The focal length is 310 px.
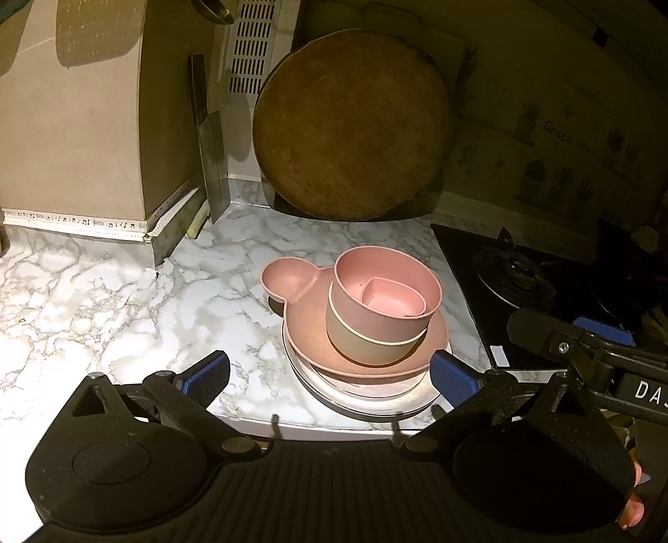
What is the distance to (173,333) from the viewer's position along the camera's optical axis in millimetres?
334

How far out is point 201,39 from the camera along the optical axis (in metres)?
0.36

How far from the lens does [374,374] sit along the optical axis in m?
0.31

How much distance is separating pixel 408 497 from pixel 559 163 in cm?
92.3

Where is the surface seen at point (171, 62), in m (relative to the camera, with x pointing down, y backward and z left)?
(-0.287, -0.305, 0.213)

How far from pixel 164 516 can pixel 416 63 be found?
0.58m

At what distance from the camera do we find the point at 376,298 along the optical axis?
0.35 m

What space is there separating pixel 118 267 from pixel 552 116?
98.6 centimetres

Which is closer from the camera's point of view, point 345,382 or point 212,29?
point 345,382

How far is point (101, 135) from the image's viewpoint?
0.29m

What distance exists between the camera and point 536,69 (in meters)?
0.50

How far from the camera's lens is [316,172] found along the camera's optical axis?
1.752ft

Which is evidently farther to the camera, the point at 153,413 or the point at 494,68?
the point at 494,68

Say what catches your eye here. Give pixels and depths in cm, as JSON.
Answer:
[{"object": "marble counter", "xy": [125, 292], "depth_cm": 36.3}, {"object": "cleaver", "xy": [213, 163], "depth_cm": 49.5}, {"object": "pink bowl", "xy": [375, 287], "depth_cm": 35.1}, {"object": "beige bowl", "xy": [368, 346], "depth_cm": 29.7}, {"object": "small pink dish", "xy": [392, 299], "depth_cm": 34.9}, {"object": "white plate", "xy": [375, 401], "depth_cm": 30.5}]

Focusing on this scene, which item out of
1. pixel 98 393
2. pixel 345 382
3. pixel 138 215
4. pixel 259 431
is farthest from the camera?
pixel 138 215

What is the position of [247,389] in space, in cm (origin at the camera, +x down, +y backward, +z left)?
(11.6, -30.2, 8.5)

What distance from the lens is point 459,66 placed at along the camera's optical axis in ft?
1.66
